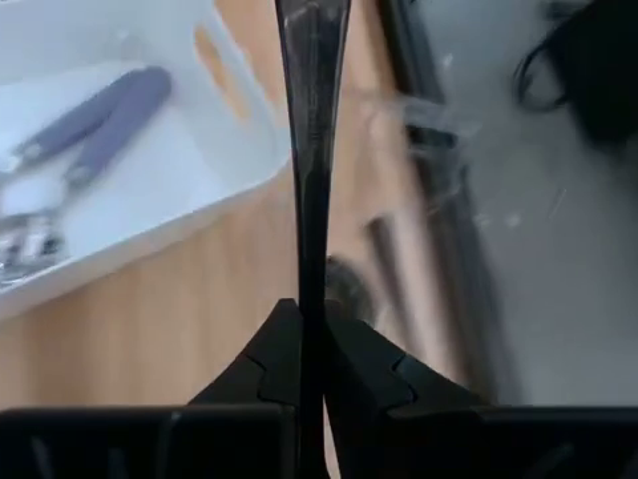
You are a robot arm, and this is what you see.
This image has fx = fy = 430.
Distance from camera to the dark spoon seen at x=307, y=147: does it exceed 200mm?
No.

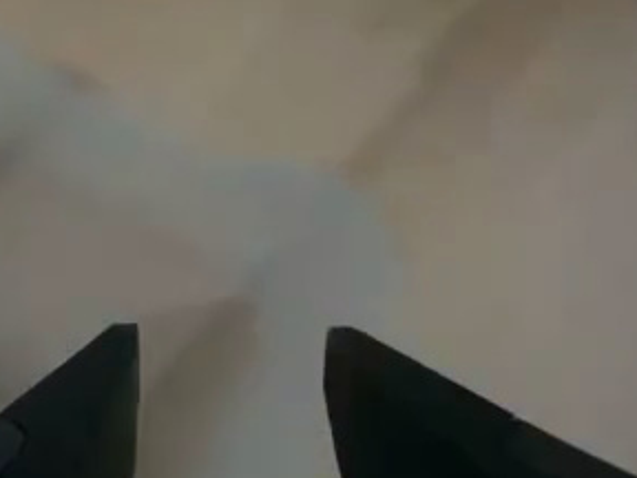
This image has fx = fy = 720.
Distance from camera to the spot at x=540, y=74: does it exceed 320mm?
No.

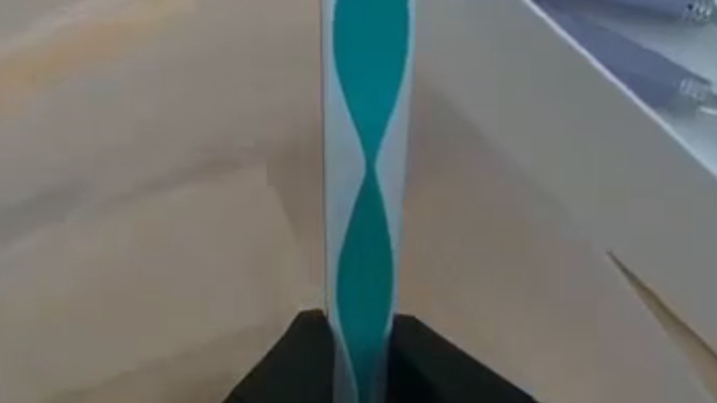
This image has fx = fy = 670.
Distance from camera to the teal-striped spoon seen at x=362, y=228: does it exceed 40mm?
Yes.

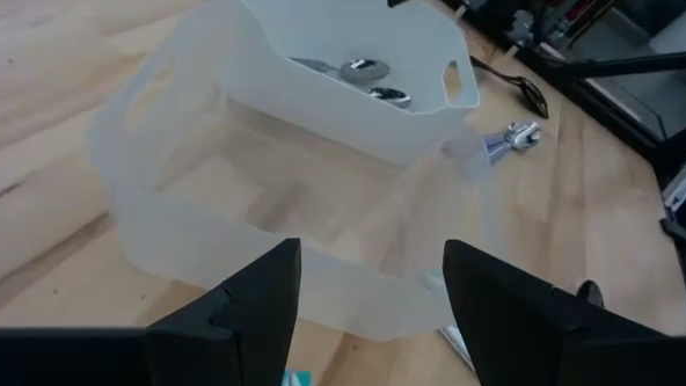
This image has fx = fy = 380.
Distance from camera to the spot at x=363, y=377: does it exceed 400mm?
No.

